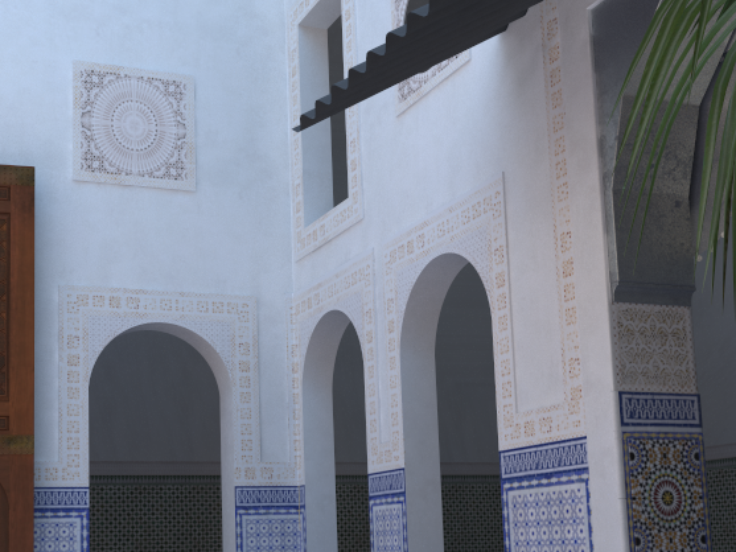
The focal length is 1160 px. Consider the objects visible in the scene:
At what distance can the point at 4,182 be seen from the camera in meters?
4.76

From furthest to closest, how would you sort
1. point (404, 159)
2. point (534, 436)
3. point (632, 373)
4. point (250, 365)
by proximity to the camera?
point (250, 365) → point (404, 159) → point (534, 436) → point (632, 373)

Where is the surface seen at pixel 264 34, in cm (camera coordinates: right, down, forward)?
(-49, -114, 561)

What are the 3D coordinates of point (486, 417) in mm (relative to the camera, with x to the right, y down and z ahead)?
(851, 1022, 8324)

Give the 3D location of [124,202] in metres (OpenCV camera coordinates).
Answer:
(-1.07, -0.32, 5.11)

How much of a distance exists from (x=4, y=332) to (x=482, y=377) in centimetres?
444

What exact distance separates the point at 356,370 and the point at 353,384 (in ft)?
0.34

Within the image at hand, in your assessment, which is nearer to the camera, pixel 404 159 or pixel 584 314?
pixel 584 314

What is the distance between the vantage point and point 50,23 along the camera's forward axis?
5151mm

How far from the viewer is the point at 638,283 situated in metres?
3.25

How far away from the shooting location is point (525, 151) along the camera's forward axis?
12.1 feet

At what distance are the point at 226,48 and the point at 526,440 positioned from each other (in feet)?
9.05

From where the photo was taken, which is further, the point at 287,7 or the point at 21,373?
the point at 287,7

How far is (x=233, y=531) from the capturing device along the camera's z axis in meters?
4.99

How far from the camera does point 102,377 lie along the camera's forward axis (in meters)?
7.18

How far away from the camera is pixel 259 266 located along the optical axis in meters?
5.32

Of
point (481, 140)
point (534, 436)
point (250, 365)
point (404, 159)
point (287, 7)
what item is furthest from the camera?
point (287, 7)

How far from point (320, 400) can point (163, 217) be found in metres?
1.08

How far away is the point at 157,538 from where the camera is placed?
7089 mm

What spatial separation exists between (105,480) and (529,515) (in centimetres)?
416

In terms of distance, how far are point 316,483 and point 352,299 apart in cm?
91

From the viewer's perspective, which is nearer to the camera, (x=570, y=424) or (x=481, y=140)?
(x=570, y=424)

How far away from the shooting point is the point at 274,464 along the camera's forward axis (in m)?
5.11
